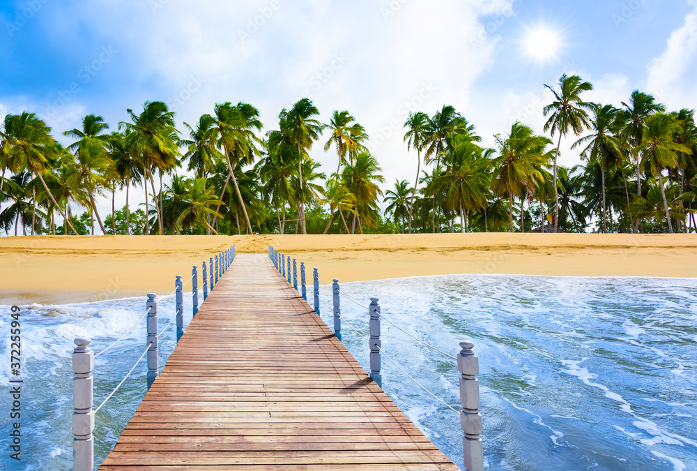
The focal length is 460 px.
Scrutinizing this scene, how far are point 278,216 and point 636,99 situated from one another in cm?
3452

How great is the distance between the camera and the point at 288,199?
131ft

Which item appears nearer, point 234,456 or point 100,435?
point 234,456

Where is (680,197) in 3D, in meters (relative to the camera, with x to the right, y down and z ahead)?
(26.32, -3.04, 36.47)

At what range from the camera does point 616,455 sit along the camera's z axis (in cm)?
471

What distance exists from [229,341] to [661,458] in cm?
508

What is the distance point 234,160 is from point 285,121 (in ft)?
19.1

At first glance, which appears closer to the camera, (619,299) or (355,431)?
(355,431)

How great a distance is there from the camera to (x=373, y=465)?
2.93 metres

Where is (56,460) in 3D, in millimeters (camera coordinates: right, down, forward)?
(-2870, 2208, 4527)

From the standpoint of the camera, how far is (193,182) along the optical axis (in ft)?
128

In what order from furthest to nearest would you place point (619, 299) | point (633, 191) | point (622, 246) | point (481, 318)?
point (633, 191) → point (622, 246) → point (619, 299) → point (481, 318)

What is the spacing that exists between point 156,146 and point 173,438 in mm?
37130

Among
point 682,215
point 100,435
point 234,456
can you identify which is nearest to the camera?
point 234,456

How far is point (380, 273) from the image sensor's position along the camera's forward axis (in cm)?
1769

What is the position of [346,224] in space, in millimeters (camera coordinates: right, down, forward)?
(-180, -1154, 47625)

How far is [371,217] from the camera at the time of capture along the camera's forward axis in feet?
150

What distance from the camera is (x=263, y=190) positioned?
41.0 m

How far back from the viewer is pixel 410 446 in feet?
10.6

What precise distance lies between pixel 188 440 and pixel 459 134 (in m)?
45.3

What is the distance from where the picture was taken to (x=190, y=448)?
3.09m

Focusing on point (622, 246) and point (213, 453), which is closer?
point (213, 453)

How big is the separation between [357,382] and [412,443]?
1392 millimetres
